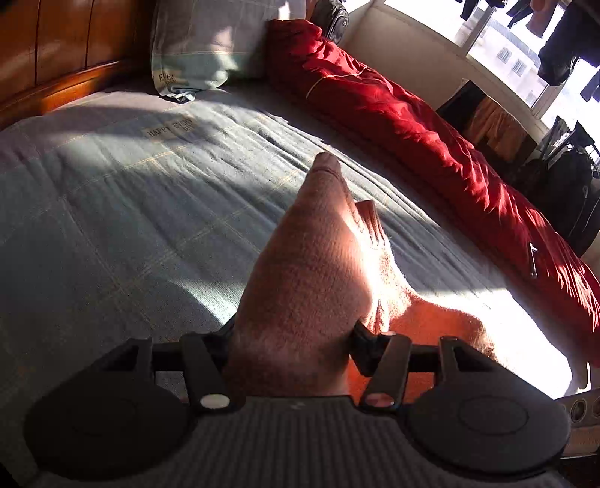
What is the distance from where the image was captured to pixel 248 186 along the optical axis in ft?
1.312

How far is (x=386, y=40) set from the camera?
5.432 feet

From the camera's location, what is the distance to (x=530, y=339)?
0.484m

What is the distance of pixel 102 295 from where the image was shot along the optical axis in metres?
0.218

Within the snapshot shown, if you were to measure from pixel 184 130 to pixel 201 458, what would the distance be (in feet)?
1.637

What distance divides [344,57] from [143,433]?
1.112 metres

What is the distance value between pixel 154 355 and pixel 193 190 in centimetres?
30.8

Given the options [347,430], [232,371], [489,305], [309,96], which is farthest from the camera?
[309,96]

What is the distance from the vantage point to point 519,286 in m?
0.606

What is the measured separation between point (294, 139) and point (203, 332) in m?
0.455

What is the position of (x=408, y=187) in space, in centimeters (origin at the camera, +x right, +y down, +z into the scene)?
(26.9, -16.3, 63.6)

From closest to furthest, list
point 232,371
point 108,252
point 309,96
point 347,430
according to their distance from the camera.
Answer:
point 347,430, point 232,371, point 108,252, point 309,96

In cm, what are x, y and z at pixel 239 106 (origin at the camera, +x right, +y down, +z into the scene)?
(-13.3, -33.7, 57.4)

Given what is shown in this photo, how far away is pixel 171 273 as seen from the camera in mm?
266

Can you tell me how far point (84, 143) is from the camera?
31.6 centimetres

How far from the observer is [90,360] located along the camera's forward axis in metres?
0.180

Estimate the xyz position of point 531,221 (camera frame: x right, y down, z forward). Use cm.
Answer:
(82.4, -11.6, 73.3)

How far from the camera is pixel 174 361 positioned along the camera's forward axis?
3.27 inches

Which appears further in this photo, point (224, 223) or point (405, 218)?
point (405, 218)

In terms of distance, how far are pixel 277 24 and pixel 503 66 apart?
2.024m

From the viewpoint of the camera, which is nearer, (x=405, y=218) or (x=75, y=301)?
(x=75, y=301)

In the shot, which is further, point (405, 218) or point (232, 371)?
point (405, 218)

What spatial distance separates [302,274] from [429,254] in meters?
0.457
